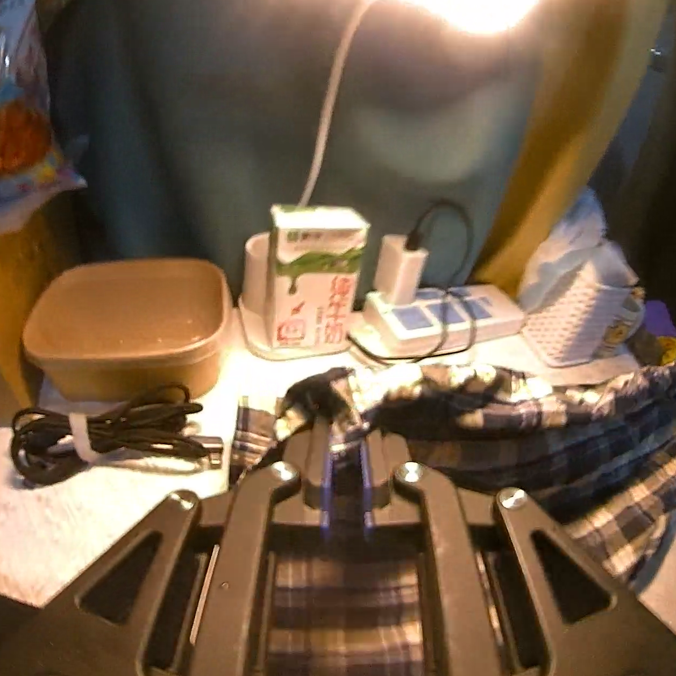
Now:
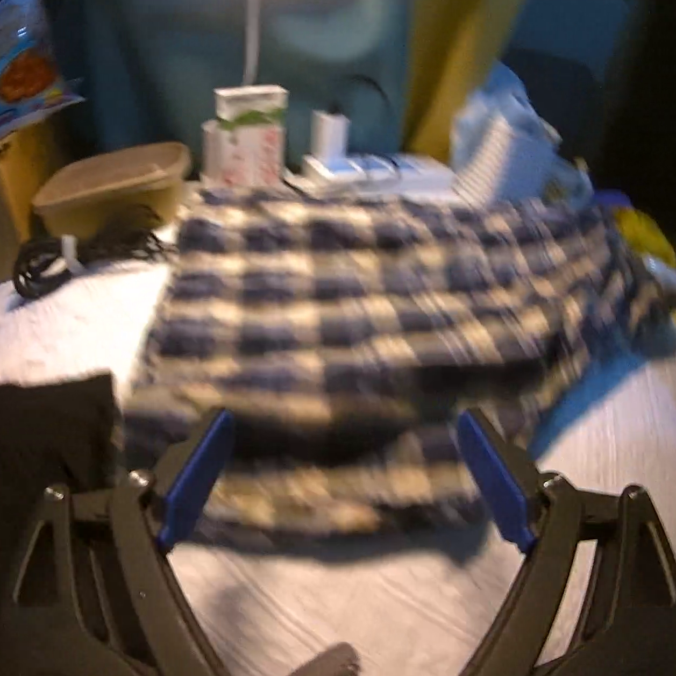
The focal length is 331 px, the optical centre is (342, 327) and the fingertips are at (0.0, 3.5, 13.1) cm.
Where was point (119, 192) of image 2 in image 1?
[143, 364]
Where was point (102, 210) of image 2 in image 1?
[120, 381]
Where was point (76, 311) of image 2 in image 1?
[104, 522]
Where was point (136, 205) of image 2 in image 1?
[166, 383]
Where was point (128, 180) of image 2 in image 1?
[155, 348]
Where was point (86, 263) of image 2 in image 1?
[106, 452]
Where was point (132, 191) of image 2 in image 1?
[160, 365]
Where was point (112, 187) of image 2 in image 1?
[133, 355]
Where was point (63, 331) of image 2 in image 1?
[92, 548]
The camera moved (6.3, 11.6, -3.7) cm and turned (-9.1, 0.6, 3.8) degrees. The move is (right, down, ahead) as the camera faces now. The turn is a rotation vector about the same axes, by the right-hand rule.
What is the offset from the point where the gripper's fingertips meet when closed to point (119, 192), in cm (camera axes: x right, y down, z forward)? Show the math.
In image 1: (143, 364)
Lens distortion: too large to triangulate
Estimated depth ≈ 21.7 cm
Right of the camera ≈ -19.0 cm
Down from the camera ≈ -11.4 cm
Offset = (right, down, depth) - fingertips = (-19.0, -11.4, 21.7) - (0.0, 3.5, 13.1) = (-19.0, -14.9, 8.6) cm
Would the fingertips close on that exact spot? no
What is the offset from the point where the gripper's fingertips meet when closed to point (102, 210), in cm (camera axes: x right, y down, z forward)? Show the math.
In image 1: (120, 381)
Lens distortion: too large to triangulate
Estimated depth ≈ 21.8 cm
Right of the camera ≈ -20.8 cm
Down from the camera ≈ -10.1 cm
Offset = (right, down, depth) - fingertips = (-20.8, -10.1, 21.8) - (0.0, 3.5, 13.1) = (-20.8, -13.6, 8.7) cm
Would the fingertips close on that exact spot? no
